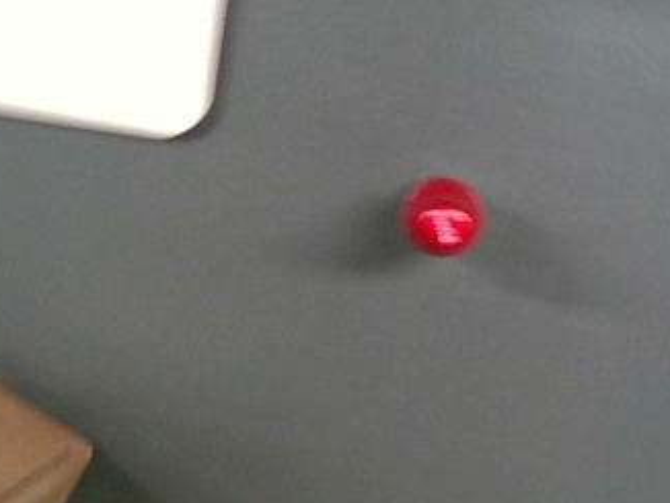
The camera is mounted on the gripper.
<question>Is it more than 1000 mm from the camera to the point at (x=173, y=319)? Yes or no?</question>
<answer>no</answer>
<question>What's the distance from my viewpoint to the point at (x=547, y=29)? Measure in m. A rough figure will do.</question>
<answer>0.60 m</answer>
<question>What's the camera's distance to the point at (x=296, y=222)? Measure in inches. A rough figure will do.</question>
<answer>25 in</answer>
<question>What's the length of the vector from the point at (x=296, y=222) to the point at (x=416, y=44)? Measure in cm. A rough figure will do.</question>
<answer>16 cm</answer>
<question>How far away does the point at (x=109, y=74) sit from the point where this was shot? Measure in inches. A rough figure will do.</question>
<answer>25 in</answer>
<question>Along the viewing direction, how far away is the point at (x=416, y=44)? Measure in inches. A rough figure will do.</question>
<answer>24 in</answer>
